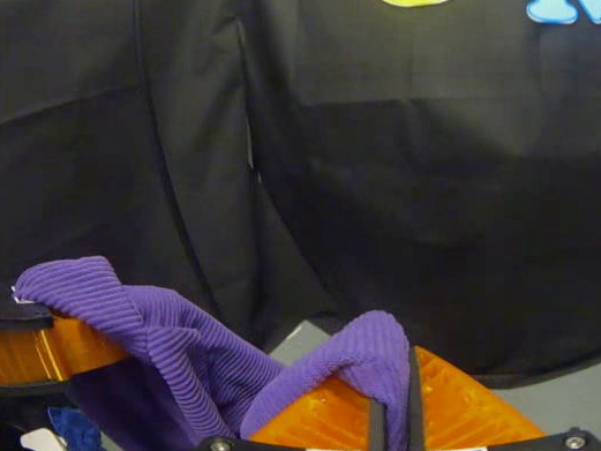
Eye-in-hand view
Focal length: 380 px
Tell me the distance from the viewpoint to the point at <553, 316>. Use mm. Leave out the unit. 746
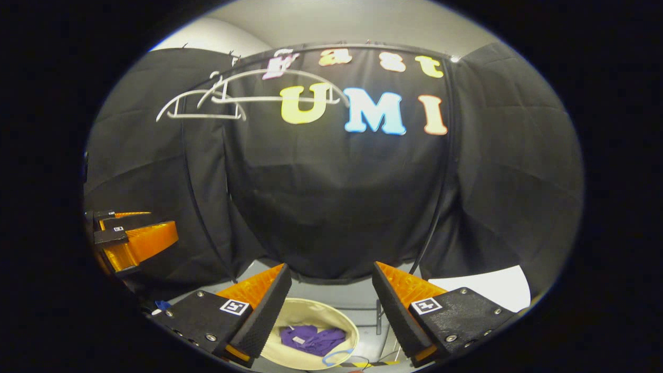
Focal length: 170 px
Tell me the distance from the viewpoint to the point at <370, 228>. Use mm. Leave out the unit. 902
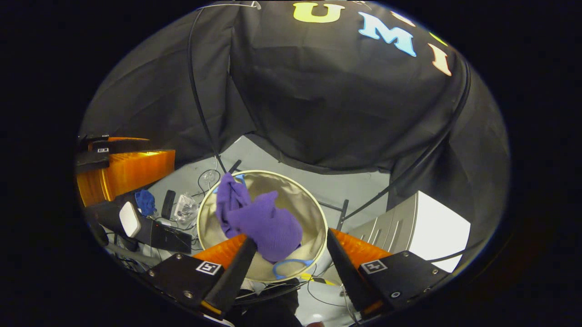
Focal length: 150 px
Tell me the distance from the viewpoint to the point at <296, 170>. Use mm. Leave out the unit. 1007
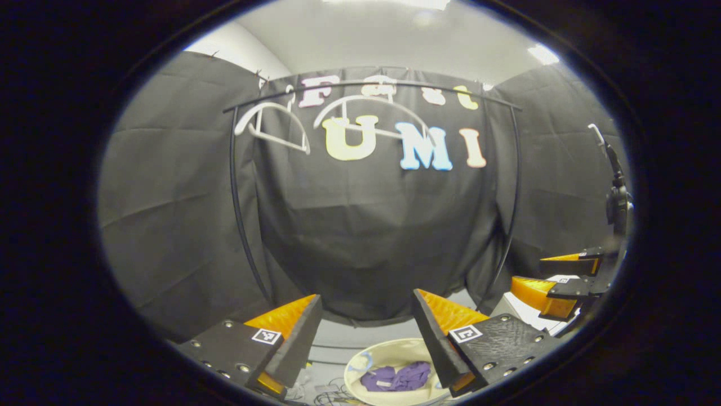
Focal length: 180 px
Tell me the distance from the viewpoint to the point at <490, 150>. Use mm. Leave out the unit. 924
